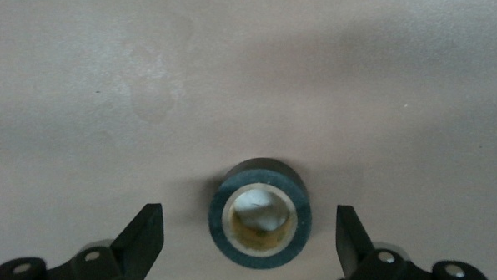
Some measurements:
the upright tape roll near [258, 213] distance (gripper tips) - 17 millimeters
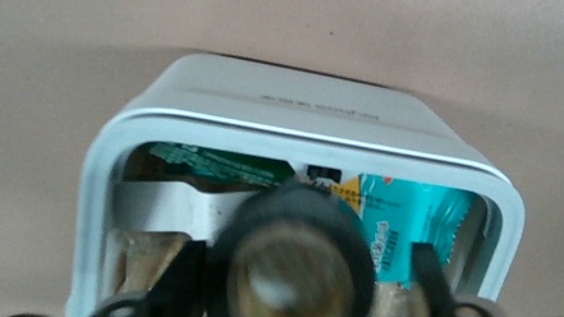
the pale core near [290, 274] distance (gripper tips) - 22 millimeters
